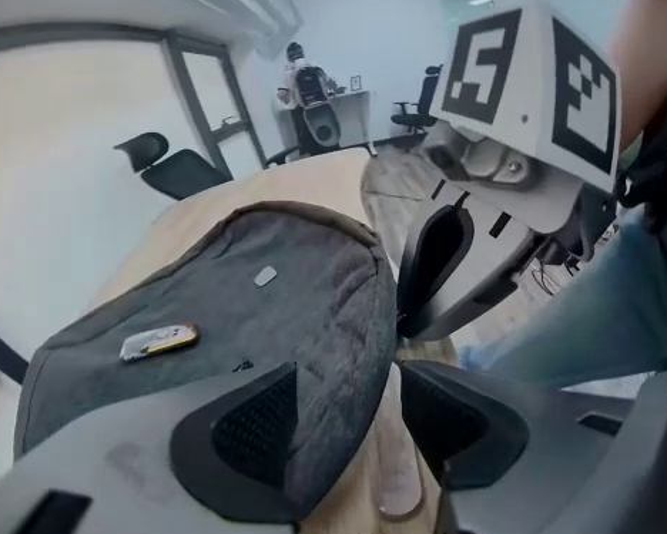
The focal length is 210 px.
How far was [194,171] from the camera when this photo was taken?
3.031 feet

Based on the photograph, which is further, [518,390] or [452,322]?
[452,322]

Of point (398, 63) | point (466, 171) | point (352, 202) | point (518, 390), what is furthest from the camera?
point (398, 63)

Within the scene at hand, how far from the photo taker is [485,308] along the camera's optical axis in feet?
0.347

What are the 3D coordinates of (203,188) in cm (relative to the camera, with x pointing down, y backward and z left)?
(-36.2, -90.0, 61.6)

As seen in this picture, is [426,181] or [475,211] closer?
[475,211]

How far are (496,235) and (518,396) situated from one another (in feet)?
0.247

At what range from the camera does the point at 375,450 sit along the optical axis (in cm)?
11.6

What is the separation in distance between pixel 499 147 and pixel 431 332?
0.358ft

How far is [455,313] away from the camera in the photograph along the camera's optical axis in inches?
4.23

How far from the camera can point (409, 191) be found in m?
1.678

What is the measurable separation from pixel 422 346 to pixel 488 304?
0.070m

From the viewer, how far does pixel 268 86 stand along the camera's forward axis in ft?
6.048

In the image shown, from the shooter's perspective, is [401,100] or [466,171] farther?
[401,100]

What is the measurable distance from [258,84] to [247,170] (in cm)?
92.6

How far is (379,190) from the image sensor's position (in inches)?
71.20

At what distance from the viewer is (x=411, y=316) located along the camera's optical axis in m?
0.132

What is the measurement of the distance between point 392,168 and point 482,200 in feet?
7.571

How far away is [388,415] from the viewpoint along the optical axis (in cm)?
13.1

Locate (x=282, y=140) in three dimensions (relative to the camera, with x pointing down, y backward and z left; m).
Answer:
(-1.442, -2.218, 0.594)

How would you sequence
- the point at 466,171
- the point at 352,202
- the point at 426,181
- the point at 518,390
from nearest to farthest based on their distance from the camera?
the point at 518,390 < the point at 466,171 < the point at 352,202 < the point at 426,181

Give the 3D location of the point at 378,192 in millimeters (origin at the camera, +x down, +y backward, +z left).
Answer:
(-647, -1783, -387)

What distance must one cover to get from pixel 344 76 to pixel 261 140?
1454 millimetres
